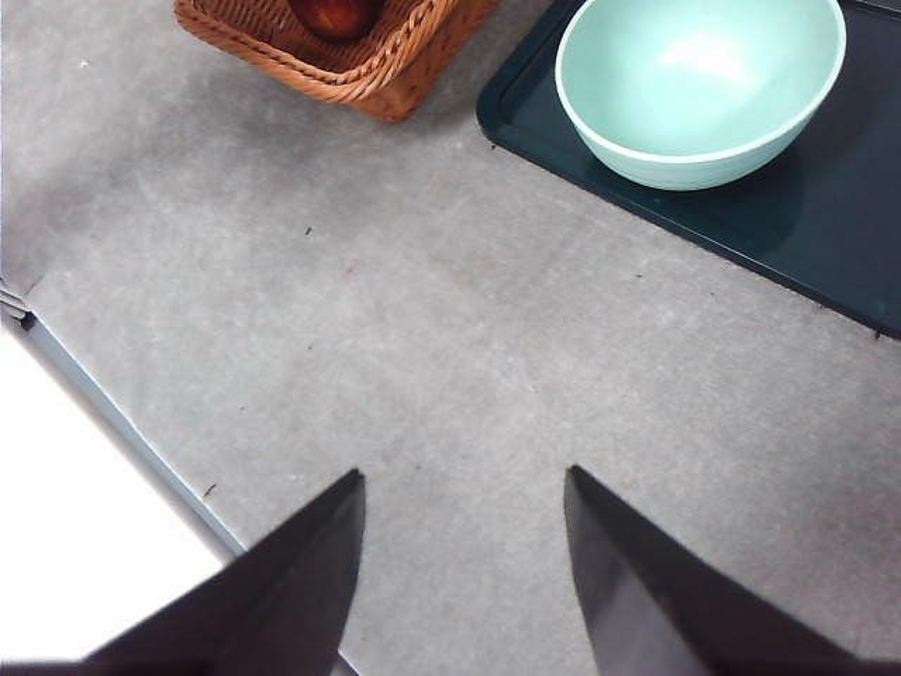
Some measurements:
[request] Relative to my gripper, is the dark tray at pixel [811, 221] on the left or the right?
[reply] right
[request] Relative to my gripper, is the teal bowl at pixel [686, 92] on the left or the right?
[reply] right
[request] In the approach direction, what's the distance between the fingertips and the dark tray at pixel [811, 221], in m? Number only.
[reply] 0.189
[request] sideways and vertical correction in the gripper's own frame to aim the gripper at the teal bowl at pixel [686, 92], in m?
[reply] right: 0.118, up: 0.070
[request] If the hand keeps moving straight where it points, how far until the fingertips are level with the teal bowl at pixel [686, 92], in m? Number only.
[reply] 0.255
